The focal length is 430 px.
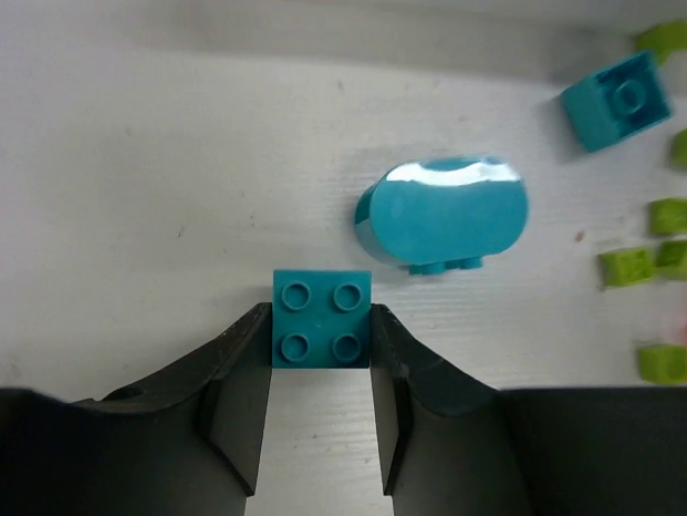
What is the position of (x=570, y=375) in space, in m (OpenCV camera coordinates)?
(0.106, 0.055, 0.200)

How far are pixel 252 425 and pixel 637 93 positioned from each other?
0.673 feet

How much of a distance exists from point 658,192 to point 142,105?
0.241m

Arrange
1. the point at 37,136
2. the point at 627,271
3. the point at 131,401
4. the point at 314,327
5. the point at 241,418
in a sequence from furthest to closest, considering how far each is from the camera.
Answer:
the point at 627,271, the point at 37,136, the point at 314,327, the point at 241,418, the point at 131,401

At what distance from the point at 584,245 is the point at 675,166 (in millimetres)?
64

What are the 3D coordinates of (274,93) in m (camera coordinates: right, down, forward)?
(-0.029, -0.069, 0.183)

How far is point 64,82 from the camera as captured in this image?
6.73 inches

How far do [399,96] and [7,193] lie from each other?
16.3 cm

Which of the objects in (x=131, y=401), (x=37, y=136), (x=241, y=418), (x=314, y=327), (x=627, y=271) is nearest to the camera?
(x=131, y=401)

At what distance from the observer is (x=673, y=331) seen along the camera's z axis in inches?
8.24

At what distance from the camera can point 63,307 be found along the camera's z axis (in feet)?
0.551

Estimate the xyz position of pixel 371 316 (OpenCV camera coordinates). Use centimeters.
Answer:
(0.9, 1.8, 13.7)

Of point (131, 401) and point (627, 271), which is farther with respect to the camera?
point (627, 271)

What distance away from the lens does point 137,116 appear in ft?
0.573

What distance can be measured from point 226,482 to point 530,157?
18.4 cm

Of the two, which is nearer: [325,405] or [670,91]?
[325,405]

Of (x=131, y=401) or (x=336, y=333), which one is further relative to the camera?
(x=336, y=333)

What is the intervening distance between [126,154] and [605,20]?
0.719 feet

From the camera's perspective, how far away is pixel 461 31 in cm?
19.7

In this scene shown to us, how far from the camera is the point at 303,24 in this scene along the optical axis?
0.186 metres

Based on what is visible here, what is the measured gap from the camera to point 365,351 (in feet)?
0.457

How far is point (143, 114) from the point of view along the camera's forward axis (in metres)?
0.175

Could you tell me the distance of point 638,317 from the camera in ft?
0.678
